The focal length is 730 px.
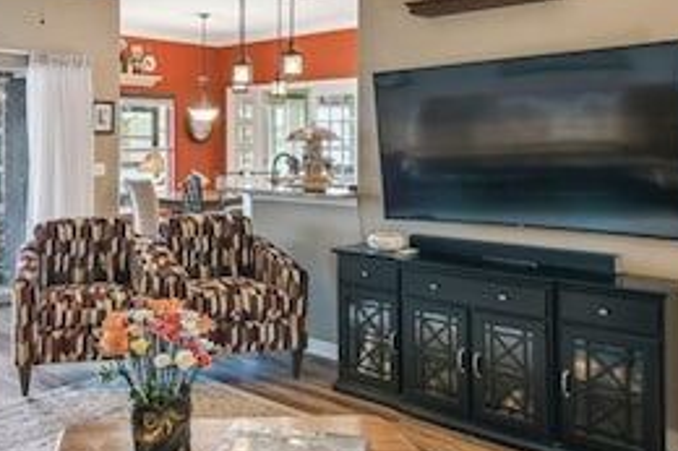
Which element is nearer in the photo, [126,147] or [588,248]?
[588,248]

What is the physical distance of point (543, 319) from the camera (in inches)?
146

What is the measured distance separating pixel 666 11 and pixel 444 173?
1.30 metres

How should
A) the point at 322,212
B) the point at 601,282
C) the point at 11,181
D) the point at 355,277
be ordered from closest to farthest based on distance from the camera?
the point at 601,282
the point at 355,277
the point at 322,212
the point at 11,181

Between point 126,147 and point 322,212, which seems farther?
point 126,147

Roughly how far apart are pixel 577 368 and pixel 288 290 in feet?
5.39

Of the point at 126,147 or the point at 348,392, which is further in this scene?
the point at 126,147

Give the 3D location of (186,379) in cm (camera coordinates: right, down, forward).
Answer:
(-47, 47, 224)

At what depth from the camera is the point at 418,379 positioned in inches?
162

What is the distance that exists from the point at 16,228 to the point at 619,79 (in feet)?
16.1

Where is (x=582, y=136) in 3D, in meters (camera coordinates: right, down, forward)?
(1.12, -0.45, 3.87)

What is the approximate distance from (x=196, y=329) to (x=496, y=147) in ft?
7.76

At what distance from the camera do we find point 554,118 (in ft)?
12.9

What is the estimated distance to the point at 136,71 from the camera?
8804 millimetres

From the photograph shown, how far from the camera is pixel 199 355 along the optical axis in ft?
7.25

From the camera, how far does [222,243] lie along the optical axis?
4.88 m

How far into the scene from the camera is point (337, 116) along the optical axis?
959 centimetres

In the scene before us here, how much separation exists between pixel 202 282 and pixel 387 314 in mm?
1155

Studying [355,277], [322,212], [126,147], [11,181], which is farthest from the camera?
[126,147]

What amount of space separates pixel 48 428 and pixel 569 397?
2449mm

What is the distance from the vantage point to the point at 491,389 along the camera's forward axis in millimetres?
3885

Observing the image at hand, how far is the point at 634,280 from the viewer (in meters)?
3.75

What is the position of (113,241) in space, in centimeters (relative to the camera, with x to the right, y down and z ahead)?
(-150, 11, 469)
